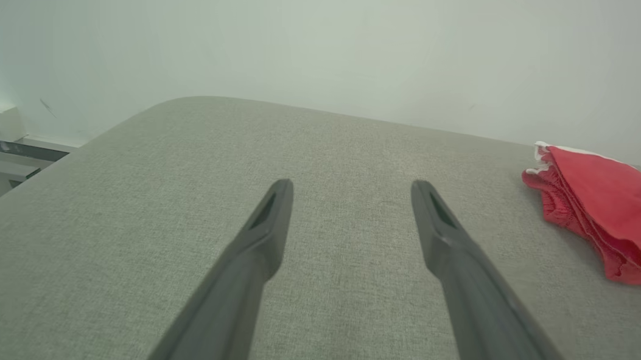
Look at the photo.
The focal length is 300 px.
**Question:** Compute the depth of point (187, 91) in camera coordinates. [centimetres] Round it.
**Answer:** Approx. 70cm.

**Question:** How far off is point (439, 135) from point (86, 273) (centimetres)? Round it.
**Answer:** Approx. 44cm.

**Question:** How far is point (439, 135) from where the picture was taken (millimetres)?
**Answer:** Approx. 445mm.

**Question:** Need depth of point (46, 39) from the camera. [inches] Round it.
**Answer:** Approx. 27in.

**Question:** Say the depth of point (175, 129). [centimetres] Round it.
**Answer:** Approx. 39cm.

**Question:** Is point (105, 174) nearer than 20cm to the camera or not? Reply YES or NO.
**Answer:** NO.

